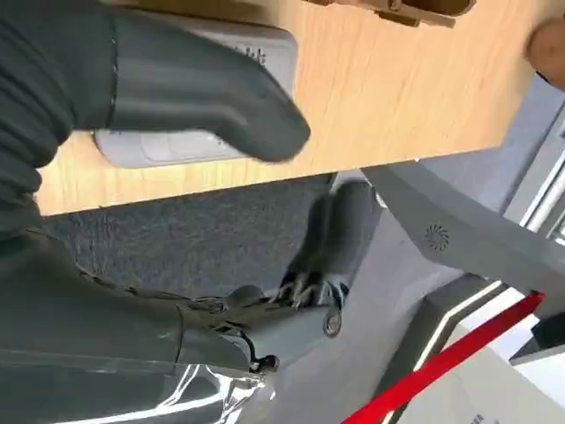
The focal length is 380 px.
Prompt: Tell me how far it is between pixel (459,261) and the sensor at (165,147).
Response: ~121 cm.

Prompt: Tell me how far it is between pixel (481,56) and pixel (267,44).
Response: ~32 cm.

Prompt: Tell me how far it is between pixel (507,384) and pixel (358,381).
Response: ~114 cm.

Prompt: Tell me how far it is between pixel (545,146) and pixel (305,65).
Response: ~340 cm.

